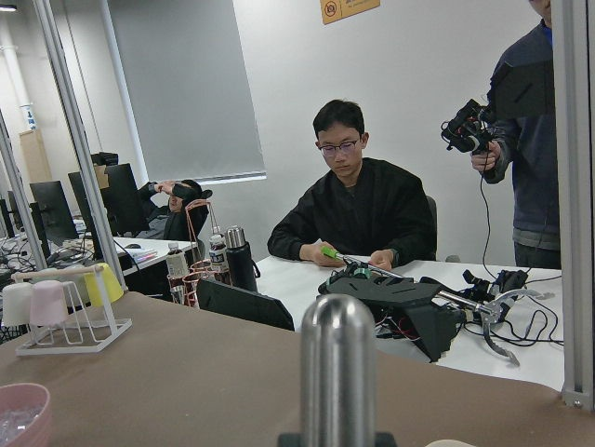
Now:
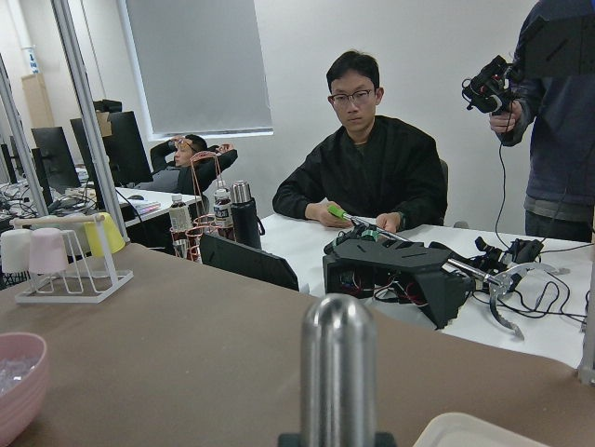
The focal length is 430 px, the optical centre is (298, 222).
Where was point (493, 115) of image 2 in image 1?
[473, 155]
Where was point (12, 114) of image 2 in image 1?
[12, 170]
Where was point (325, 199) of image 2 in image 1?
[319, 240]
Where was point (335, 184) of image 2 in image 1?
[328, 225]
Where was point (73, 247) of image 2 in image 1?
[73, 298]
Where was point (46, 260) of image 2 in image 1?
[47, 312]
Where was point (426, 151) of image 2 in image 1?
[413, 190]
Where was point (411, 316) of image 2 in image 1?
[405, 350]
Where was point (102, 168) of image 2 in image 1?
[101, 220]
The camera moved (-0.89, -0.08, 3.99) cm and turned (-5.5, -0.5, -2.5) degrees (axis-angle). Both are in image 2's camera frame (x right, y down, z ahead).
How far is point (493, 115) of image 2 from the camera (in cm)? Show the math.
In image 1: (473, 155)
Lens distortion: small
With the camera's turn undone = (473, 155) rotated by (5.5, 0.5, 2.5) degrees = (485, 120)
Parallax in x = 485 - 493 = -8 px, too small to triangulate
Estimated depth ≈ 127.9 cm
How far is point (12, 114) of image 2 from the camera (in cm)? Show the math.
In image 1: (12, 170)
Lens distortion: small
With the camera's turn undone = (12, 170) rotated by (5.5, 0.5, 2.5) degrees = (16, 115)
Parallax in x = 16 - 12 = 4 px, too small to triangulate
Estimated depth ≈ 152.3 cm
